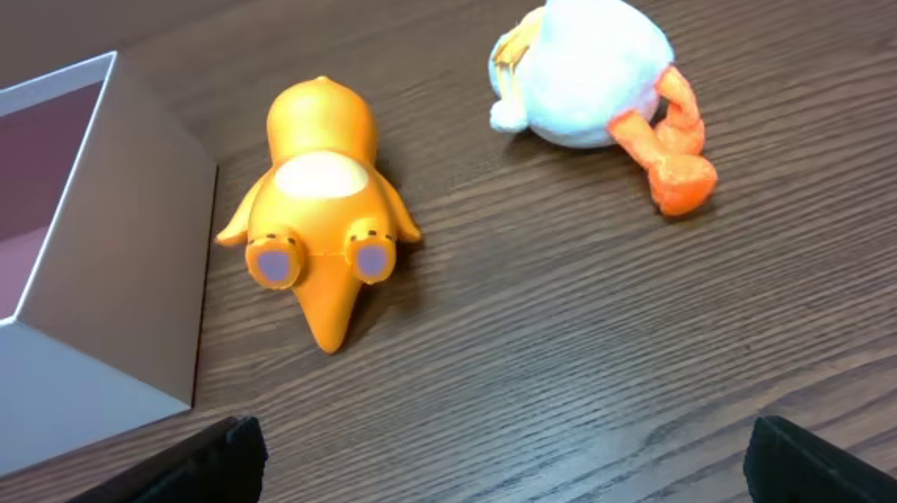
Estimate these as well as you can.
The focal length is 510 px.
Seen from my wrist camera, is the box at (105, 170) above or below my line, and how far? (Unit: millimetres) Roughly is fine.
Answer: Up 8 mm
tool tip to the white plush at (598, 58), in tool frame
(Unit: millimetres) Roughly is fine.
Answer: Right 47 mm / up 58 mm / forward 187 mm
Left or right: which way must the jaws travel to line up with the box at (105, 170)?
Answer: Left
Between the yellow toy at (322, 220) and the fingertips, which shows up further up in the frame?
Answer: The yellow toy at (322, 220)
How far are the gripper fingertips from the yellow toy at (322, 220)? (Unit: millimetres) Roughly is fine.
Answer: About 156 mm
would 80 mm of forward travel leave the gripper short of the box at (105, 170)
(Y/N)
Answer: Y
